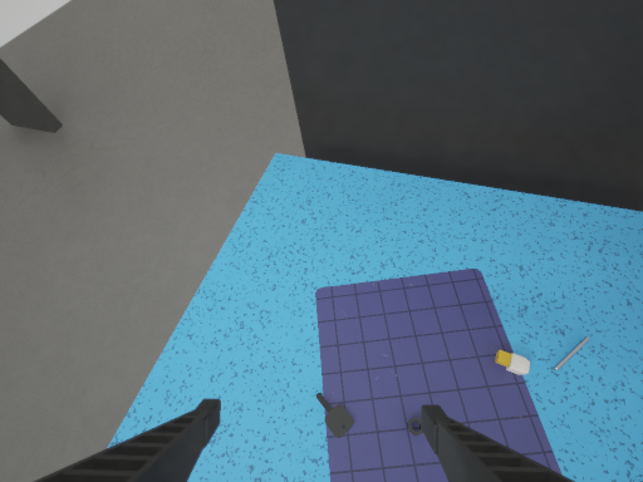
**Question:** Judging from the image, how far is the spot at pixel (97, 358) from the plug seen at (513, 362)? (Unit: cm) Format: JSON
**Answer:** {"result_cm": 164.1}

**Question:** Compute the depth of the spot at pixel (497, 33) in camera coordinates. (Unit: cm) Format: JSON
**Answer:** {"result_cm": 46.4}

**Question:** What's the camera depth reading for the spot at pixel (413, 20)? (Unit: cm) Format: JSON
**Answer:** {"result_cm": 48.6}

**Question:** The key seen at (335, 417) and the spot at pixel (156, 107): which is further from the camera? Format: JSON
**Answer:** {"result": "spot at pixel (156, 107)"}

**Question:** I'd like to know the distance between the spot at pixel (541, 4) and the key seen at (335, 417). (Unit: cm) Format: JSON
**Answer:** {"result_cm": 58.1}

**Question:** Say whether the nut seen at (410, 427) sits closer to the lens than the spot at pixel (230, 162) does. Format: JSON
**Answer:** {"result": true}

